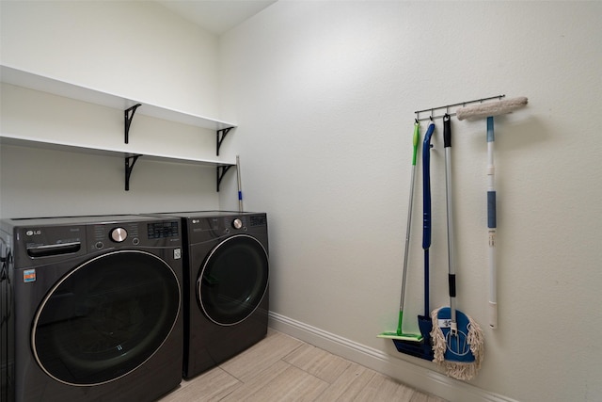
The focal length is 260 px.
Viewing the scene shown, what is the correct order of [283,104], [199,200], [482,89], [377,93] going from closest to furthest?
[482,89], [377,93], [283,104], [199,200]

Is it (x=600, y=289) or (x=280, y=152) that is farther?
(x=280, y=152)

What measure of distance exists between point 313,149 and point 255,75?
34.3 inches

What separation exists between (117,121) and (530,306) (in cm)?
251

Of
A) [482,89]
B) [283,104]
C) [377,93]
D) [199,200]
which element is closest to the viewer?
[482,89]

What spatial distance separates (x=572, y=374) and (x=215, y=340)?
5.37 feet

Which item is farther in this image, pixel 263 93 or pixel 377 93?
pixel 263 93

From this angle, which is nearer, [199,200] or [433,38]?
[433,38]

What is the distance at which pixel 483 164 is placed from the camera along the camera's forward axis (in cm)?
116

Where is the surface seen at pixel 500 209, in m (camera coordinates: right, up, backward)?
(0.88, -0.04, -1.13)

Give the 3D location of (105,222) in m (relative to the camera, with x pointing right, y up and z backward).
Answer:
(-0.83, -0.09, -1.09)

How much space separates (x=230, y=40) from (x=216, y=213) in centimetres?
157

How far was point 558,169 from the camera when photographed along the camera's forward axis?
1.02 meters

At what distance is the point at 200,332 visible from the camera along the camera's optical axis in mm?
1428

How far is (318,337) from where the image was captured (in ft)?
5.62

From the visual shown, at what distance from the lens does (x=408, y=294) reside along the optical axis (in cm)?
137

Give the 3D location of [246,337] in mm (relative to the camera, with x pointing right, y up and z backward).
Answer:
(-352, -888, -1673)

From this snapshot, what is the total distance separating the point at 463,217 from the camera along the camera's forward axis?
1.22 meters

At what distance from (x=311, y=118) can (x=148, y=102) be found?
1128 millimetres

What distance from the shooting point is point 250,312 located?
1.69 m

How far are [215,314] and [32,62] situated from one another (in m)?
1.76

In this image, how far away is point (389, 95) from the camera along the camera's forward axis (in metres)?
1.42

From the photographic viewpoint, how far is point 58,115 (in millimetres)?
1518
